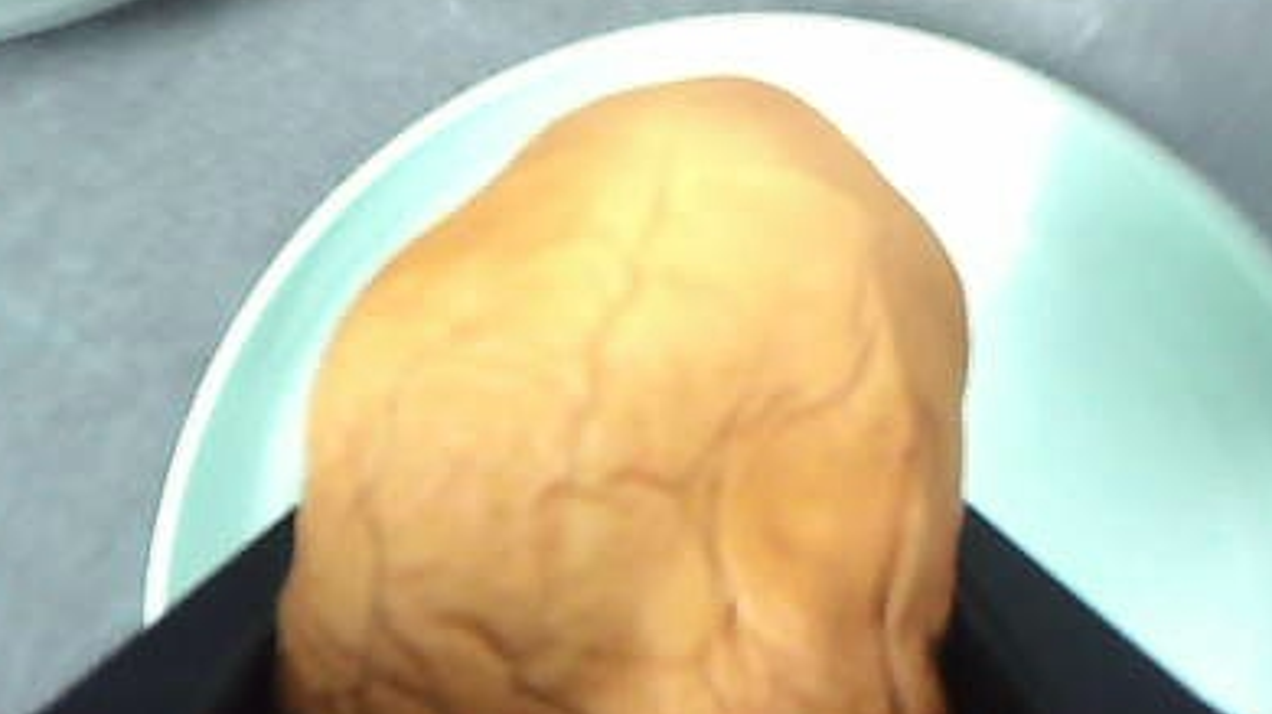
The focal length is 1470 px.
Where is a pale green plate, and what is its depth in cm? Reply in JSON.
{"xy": [1185, 448], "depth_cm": 25.3}
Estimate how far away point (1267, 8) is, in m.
0.278
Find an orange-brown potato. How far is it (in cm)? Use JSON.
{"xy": [627, 568], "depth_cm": 9.2}
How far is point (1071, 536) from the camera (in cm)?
25.5
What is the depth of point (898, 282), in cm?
10.6
